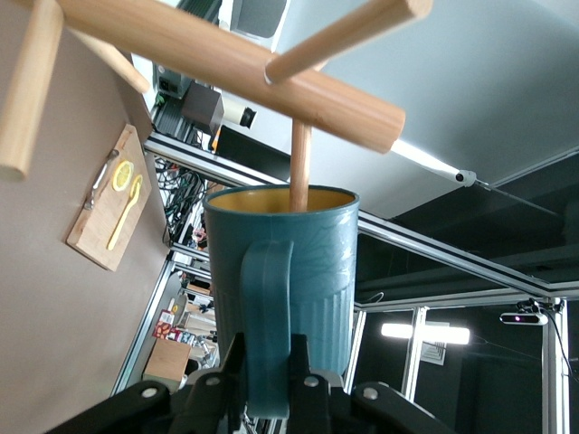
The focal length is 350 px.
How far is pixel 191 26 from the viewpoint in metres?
0.14

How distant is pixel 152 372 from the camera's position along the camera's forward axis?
2981 millimetres

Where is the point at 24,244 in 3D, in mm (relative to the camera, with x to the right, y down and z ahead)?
(-345, 31, 448)

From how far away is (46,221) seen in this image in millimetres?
482

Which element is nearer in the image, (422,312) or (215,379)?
(215,379)

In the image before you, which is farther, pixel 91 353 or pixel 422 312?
pixel 422 312

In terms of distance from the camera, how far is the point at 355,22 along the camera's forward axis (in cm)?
9.9

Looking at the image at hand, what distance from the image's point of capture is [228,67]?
14.8cm

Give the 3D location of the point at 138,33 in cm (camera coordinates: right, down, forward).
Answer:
(-6.2, -7.6, 14.1)

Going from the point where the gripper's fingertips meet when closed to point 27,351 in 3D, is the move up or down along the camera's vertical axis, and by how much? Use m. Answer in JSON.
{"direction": "down", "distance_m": 0.151}

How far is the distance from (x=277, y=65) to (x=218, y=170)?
0.67 metres

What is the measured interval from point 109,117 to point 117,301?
2.377 ft

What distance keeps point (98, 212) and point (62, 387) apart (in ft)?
1.69

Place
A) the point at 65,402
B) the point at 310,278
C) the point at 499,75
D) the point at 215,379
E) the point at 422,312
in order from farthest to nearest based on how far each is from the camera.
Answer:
the point at 499,75
the point at 422,312
the point at 65,402
the point at 310,278
the point at 215,379

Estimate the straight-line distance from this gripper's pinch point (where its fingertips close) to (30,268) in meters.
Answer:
0.48

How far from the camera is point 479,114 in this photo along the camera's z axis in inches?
118.82

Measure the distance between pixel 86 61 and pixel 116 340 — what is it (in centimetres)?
116.6

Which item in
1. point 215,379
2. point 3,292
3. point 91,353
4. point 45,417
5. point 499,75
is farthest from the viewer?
point 499,75

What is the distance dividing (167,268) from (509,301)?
75.36 inches

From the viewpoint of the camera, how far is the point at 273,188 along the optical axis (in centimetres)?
19.1

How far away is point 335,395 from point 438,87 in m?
3.19

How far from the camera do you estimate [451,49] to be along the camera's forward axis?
248.6 centimetres

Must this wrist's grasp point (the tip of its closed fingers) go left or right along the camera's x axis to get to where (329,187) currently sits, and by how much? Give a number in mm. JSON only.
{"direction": "right", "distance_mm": 30}

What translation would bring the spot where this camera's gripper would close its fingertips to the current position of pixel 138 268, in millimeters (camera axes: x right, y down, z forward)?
(-541, 108, 1089)

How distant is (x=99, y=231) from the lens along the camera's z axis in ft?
2.13

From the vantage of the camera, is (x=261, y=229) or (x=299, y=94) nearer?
(x=261, y=229)

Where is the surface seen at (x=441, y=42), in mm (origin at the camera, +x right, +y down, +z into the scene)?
(1052, -1260, 2461)
